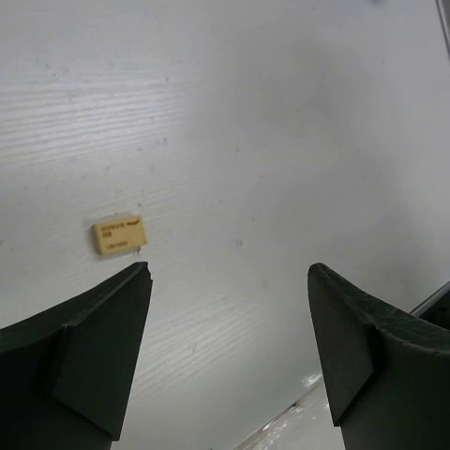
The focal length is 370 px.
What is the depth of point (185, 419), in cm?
28.1
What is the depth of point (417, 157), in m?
0.491
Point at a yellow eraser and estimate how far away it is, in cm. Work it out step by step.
Location: (120, 234)
Opposite edges: (95, 240), (143, 230)
Span in the image = √((143 - 95)² + (240 - 230)²) = 49 px
True span ≈ 3.3 cm
Distance from the camera = focal length × true span / span in the image = 370 × 3.3 / 49 = 24.9 cm
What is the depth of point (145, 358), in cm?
26.8
